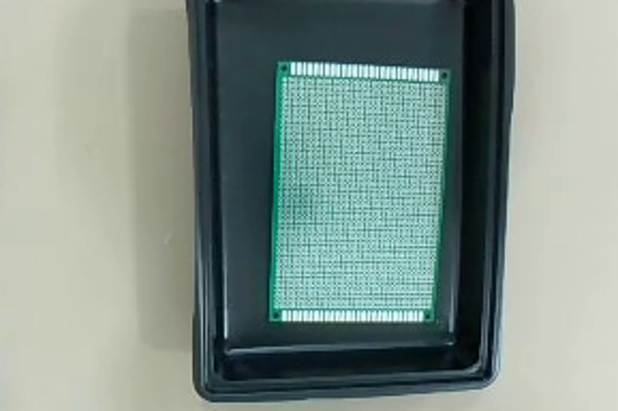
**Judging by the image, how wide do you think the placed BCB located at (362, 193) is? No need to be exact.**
3 inches

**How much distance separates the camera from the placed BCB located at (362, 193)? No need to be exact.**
14 inches

